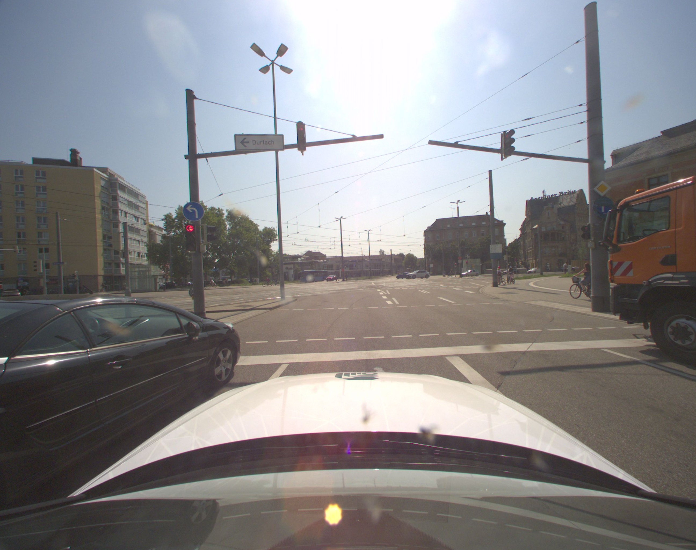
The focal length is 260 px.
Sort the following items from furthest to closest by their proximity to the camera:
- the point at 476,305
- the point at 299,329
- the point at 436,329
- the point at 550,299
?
the point at 550,299
the point at 476,305
the point at 299,329
the point at 436,329

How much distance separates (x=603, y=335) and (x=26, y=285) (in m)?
74.3

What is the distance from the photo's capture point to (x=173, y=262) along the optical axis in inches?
2174

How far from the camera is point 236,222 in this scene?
68.1 meters

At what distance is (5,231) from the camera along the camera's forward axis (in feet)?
147

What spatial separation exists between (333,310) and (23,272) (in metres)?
66.1

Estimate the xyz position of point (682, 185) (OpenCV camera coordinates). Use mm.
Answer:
(5409, -1428, 4276)

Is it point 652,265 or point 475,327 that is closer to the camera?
point 652,265

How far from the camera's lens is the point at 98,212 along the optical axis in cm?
4916

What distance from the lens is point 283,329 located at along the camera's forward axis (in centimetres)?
756

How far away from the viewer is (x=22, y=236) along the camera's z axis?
4542 cm

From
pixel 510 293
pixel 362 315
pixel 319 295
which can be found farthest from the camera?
pixel 319 295

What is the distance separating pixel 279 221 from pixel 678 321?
50.1 ft

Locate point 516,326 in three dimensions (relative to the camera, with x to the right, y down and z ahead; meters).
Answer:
(4.54, 1.45, 7.22)

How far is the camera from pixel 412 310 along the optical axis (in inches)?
424

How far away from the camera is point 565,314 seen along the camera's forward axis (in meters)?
9.10

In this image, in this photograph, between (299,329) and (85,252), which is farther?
(85,252)

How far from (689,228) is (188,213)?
1114 centimetres

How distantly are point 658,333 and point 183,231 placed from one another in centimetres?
7022

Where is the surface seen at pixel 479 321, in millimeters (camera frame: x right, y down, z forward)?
(3917, 1486, 8083)

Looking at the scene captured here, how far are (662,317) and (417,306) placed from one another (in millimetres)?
7911

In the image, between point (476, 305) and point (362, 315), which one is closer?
point (362, 315)

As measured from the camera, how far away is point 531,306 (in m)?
11.4
